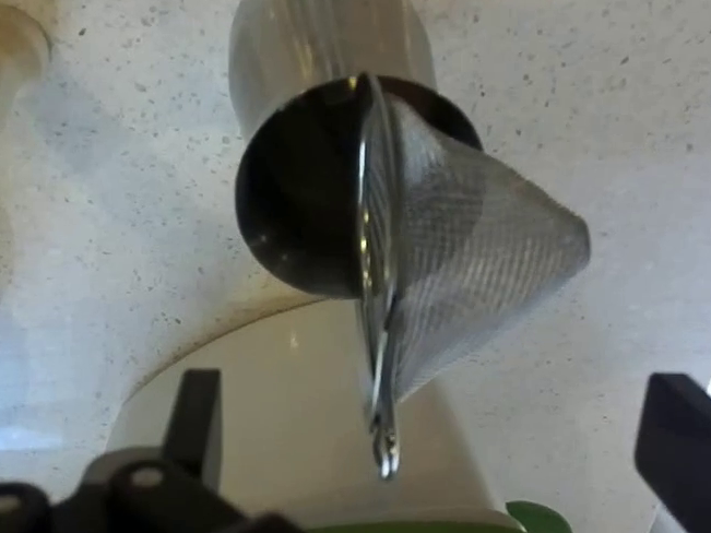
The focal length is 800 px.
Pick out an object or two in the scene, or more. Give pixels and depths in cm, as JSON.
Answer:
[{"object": "tin", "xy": [318, 43], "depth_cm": 26.6}]

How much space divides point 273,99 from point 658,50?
25.0 cm

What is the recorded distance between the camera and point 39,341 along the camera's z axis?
0.469 metres

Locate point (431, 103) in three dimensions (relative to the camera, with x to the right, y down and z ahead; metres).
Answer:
(0.022, -0.048, 0.245)

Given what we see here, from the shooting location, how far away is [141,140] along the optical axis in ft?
1.334

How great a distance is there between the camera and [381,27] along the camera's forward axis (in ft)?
0.901

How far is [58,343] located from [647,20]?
0.365 m

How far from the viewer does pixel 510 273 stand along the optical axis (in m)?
0.215

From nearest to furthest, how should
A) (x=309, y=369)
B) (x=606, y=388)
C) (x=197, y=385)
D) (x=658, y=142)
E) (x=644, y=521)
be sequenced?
(x=197, y=385)
(x=309, y=369)
(x=658, y=142)
(x=606, y=388)
(x=644, y=521)

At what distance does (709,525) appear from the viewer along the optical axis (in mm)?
139

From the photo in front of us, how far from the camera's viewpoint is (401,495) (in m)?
0.314

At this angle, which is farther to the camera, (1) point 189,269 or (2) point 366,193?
(1) point 189,269

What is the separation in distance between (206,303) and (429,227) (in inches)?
11.46

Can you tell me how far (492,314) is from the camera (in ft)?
0.711

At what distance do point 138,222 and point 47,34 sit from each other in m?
0.108

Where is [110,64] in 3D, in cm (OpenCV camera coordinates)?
(-11.8, -9.7, 38.3)

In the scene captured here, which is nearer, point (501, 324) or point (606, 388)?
point (501, 324)

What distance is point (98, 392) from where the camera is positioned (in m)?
0.499
